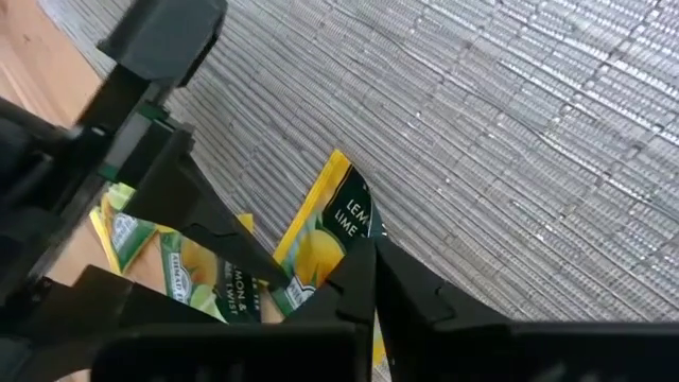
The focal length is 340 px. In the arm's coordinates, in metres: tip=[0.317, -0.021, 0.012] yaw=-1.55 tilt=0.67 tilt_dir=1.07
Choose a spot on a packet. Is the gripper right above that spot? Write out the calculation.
Packet: pixel (337, 239)
Spot straight below the gripper: (404, 241)
Error right in the picture ≈ -0.028 m
Error up in the picture ≈ -0.002 m
Picture right, in the arm's axes = (cos(yaw), sin(yaw)) = (cos(-1.55), sin(-1.55)) = (0.021, -1.000)
Picture up, in the arm's axes = (-sin(yaw), cos(yaw)) = (1.000, 0.021)
Move = error right * picture right + error up * picture up = -0.028 * (0.021, -1.000) + (-0.002) * (1.000, 0.021) = (-0.003, 0.028) m
Goal = tip + move = (0.317, -0.021) + (-0.003, 0.028) = (0.314, 0.007) m
Distance to move = sqrt((-0.003)^2 + 0.028^2) = 0.028 m
Lined up (within 0.02 m)? 0.028 >= 0.02, so no
